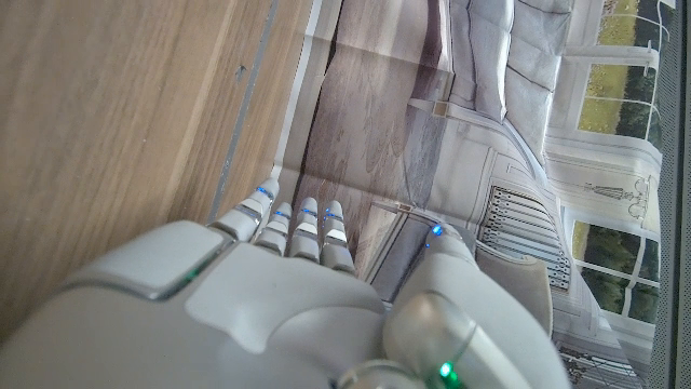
As the crow flies, the surface at (233, 115) to the surface at (552, 160) is 0.69 metres.
Of the surface at (233, 115) and the surface at (409, 83), the camera is farther from the surface at (409, 83).
As far as I can tell, the surface at (469, 243) is 0.45 metres from the camera.
Ranking the surface at (436, 209) and the surface at (273, 37) by depth, the farther comes out as the surface at (436, 209).
From where the picture was taken, the surface at (308, 93) is about 0.45 metres away.
Seen from the camera, the surface at (552, 160) lies at a depth of 0.57 metres.
